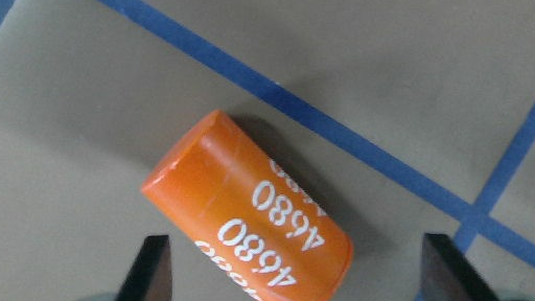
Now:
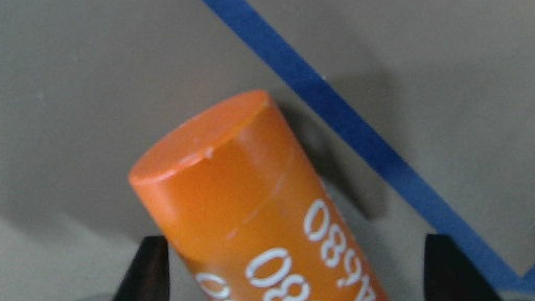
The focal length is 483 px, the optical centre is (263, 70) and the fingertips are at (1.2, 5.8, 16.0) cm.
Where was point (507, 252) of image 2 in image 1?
[454, 186]
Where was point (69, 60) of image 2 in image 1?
[95, 109]
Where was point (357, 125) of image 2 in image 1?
[310, 113]
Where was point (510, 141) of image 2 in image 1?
[434, 100]
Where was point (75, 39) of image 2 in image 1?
[97, 93]
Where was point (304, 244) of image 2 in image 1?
[254, 213]
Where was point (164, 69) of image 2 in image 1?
[161, 102]
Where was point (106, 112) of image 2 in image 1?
[126, 141]
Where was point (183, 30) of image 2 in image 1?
[168, 72]
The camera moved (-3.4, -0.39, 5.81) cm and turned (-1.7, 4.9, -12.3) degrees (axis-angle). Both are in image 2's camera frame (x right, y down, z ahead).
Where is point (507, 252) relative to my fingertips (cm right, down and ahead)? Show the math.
Match in image 1: (454, 186)
Lens distortion: small
Without the rotation = (454, 186) rotated by (1.7, -4.9, 12.3) degrees = (381, 200)
Disparity in x = 381 - 507 = -126 px
Pixels from centre = 381 - 263 = 118 px
Depth = (focal length × move right - pixels from centre × move ahead) / disparity = (483 × (-3.4) - 118 × 5.81) / (-126) = (-1642.2 - 685.58) / (-126) = -2327.78 / (-126) = 18.5 cm
Right of the camera = (x - centre x) × depth / focal length = (507 - 263) × 18.5 / 483 = 9.3 cm
Down from the camera = (y - centre y) × depth / focal length = (252 - 70) × 18.5 / 483 = 7.0 cm
From the fingertips = (right, down, depth) - fingertips = (9.3, 7.0, 18.5) - (1.2, 5.8, 16.0) = (8.1, 1.2, 2.5) cm
Is that point where the fingertips would close? no
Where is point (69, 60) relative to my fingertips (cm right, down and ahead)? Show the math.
Match in image 1: (95, 109)
Lens distortion: small
Without the rotation = (95, 109) rotated by (1.7, -4.9, 12.3) degrees = (45, 53)
Disparity in x = 45 - 69 = -24 px
Pixels from centre = 45 - 263 = -218 px
Depth = (focal length × move right - pixels from centre × move ahead) / disparity = (483 × (-3.4) - (-218) × 5.81) / (-24) = (-1642.2 - (-1266.58)) / (-24) = -375.62 / (-24) = 15.7 cm
Right of the camera = (x - centre x) × depth / focal length = (69 - 263) × 15.7 / 483 = -6.3 cm
Down from the camera = (y - centre y) × depth / focal length = (60 - 70) × 15.7 / 483 = -0.3 cm
From the fingertips = (right, down, depth) - fingertips = (-6.3, -0.3, 15.7) - (1.2, 5.8, 16.0) = (-7.5, -6.1, -0.3) cm
Is that point where the fingertips would close? no
